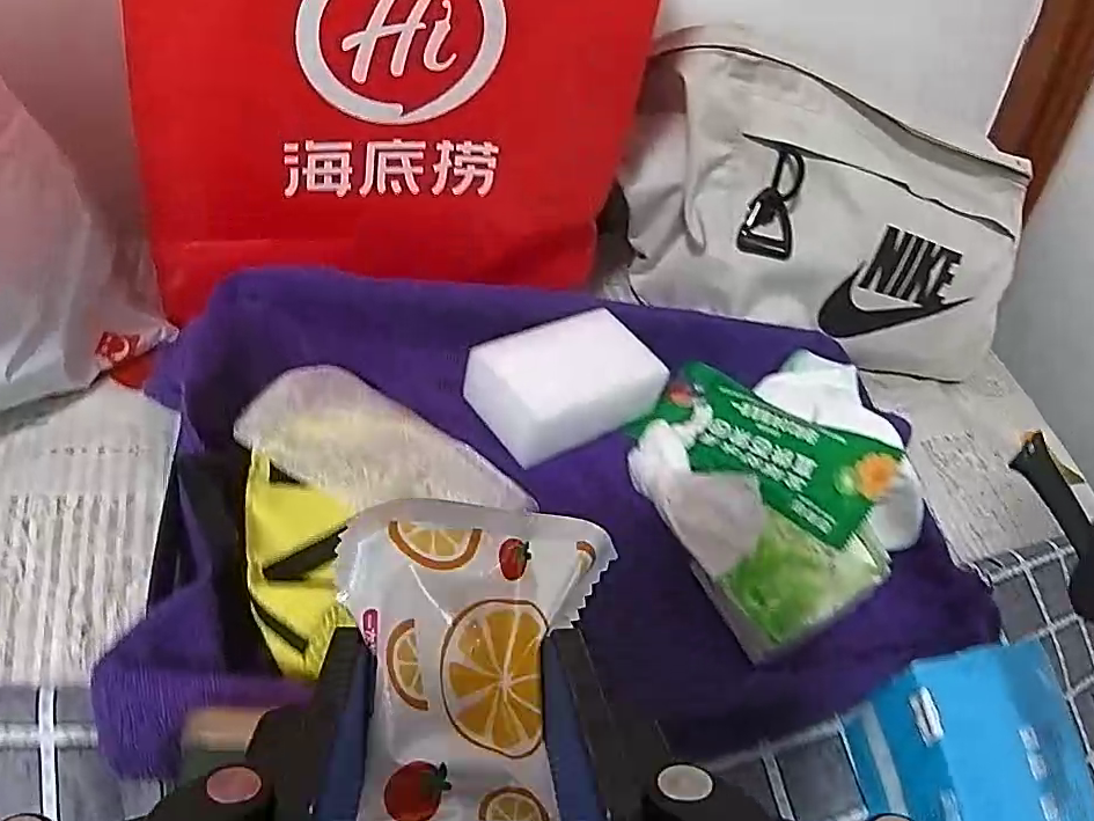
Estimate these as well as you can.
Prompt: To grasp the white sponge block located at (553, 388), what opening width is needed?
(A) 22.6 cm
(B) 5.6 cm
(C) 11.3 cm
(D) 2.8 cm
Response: B

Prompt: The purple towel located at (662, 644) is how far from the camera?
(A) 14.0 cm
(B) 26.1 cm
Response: B

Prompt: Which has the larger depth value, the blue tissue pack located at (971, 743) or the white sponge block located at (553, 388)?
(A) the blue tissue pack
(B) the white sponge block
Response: B

